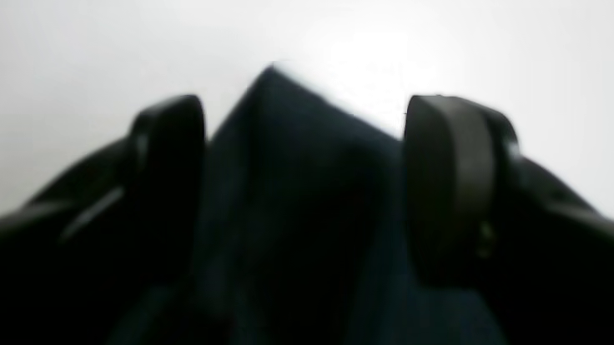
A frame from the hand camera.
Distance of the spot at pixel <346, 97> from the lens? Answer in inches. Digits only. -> 6.1
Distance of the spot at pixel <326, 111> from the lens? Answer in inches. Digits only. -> 5.8
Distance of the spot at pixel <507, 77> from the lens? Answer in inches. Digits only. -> 6.6
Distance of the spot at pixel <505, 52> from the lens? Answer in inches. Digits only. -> 6.7
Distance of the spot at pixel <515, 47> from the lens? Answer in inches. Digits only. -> 6.7
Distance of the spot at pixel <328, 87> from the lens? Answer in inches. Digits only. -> 6.1
